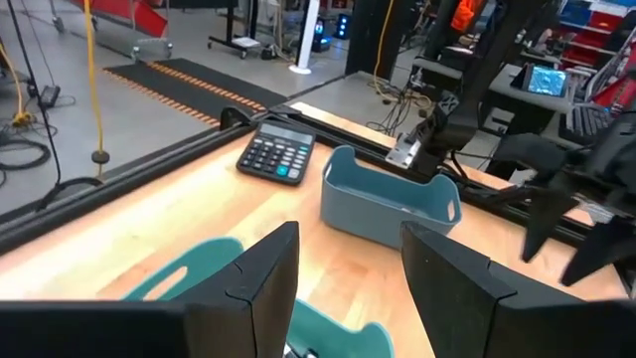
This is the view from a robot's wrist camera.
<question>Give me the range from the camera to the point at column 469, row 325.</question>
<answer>6.6 cm.</answer>
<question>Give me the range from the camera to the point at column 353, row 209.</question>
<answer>44.9 cm.</answer>
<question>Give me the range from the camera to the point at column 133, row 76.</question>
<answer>295.7 cm.</answer>
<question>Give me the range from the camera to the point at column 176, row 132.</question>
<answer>226.1 cm.</answer>
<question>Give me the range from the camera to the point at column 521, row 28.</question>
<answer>47.3 cm.</answer>
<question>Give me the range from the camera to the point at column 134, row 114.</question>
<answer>236.1 cm.</answer>
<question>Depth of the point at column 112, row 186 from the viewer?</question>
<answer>44.5 cm.</answer>
